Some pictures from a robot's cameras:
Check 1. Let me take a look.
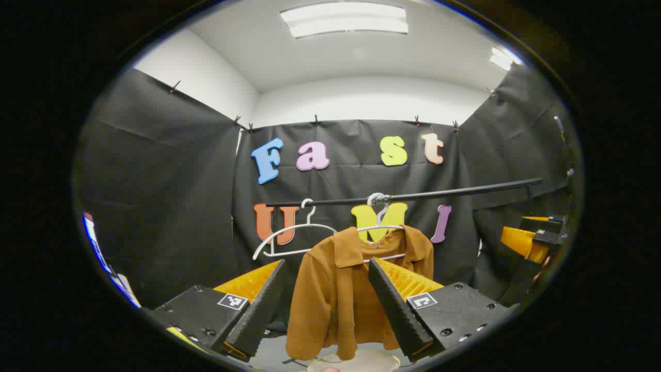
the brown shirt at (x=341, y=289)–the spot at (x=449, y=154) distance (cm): 107.0
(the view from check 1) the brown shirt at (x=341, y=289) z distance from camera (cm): 31.0
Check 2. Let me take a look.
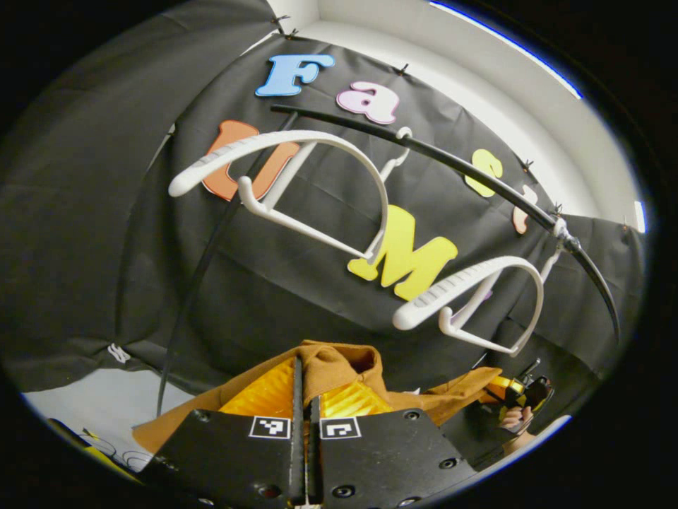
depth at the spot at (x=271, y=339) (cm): 74.9
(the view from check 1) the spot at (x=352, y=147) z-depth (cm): 102.4
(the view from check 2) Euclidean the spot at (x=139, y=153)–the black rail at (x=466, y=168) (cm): 83.4
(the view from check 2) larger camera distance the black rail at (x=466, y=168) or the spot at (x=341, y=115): spot at (x=341, y=115)
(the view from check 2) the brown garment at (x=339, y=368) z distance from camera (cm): 11.4
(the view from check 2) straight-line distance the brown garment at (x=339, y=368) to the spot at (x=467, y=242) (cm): 80.4
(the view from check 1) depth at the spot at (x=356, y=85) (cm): 173.6
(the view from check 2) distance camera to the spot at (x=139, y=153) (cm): 43.1
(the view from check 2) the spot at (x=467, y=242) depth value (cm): 74.7
